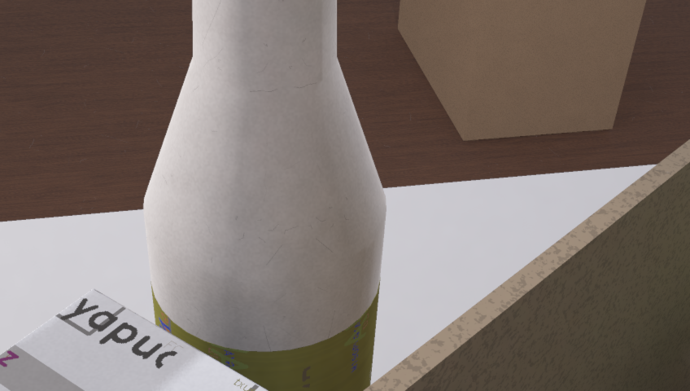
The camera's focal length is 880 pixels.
Would the point at (x=447, y=72) be farther from the viewpoint than the point at (x=591, y=269)?
A) No
B) Yes
=> B
Compute the depth of the point at (x=20, y=353) in camera coordinates.
A) 0.125 m
B) 0.084 m
C) 0.185 m
=> C
Quick one: depth of the point at (x=229, y=337)?
A) 0.208 m
B) 0.127 m
C) 0.340 m
=> A
is the point at (x=298, y=231) further away than 0.14 m from cam
A) No
B) Yes
=> B
At what distance from the camera does the point at (x=154, y=188) appear?
A) 0.208 m
B) 0.429 m
=> A
What's the camera's distance to the point at (x=276, y=252)?
A) 0.101 m
B) 0.195 m
=> B
